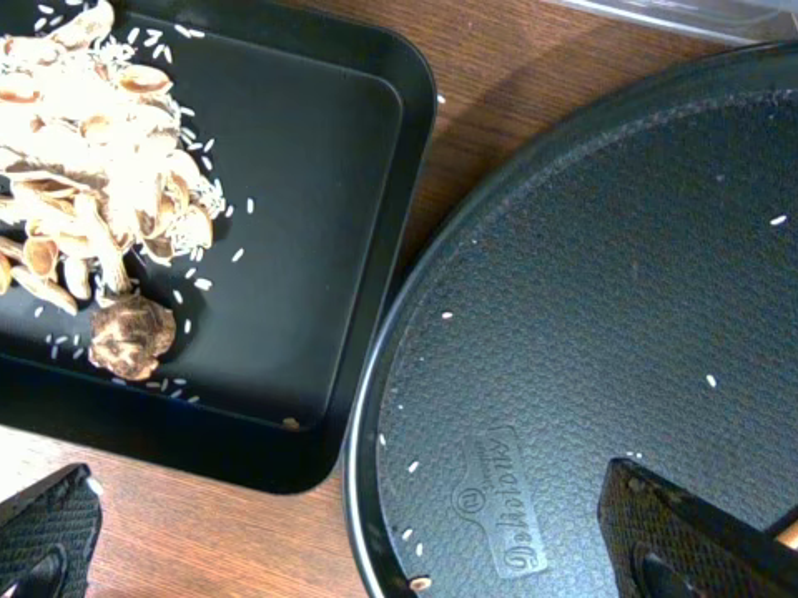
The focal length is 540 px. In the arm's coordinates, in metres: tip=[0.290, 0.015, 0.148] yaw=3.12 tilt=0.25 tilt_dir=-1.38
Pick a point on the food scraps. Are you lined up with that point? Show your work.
Food scraps: pixel (72, 151)
Spot straight below the gripper: (368, 305)
Error right in the image ~ -0.130 m
Error up in the image ~ 0.065 m
Image right, in the arm's axes = (cos(yaw), sin(yaw)) = (cos(3.12), sin(3.12)) = (-1.000, 0.022)
Image up, in the arm's axes = (-sin(yaw), cos(yaw)) = (-0.022, -1.000)
Move = error right * image right + error up * image up = -0.130 * (-1.000, 0.022) + 0.065 * (-0.022, -1.000) = (0.129, -0.068) m
New position = tip + move = (0.290, 0.015) + (0.129, -0.068) = (0.419, -0.053) m
Length of the move = sqrt(0.129**2 + (-0.068)**2) = 0.146 m
Lined up (within 0.02 m)? 0.146 >= 0.02, so no
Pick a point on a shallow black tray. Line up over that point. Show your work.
Shallow black tray: pixel (321, 200)
Spot straight below the gripper: (368, 305)
Error right in the image ~ -0.022 m
Error up in the image ~ 0.046 m
Image right, in the arm's axes = (cos(yaw), sin(yaw)) = (cos(3.12), sin(3.12)) = (-1.000, 0.022)
Image up, in the arm's axes = (-sin(yaw), cos(yaw)) = (-0.022, -1.000)
Move = error right * image right + error up * image up = -0.022 * (-1.000, 0.022) + 0.046 * (-0.022, -1.000) = (0.021, -0.046) m
New position = tip + move = (0.290, 0.015) + (0.021, -0.046) = (0.311, -0.031) m
Length of the move = sqrt(0.021**2 + (-0.046)**2) = 0.051 m
Lined up before the move (within 0.02 m)? 0.051 >= 0.02, so no
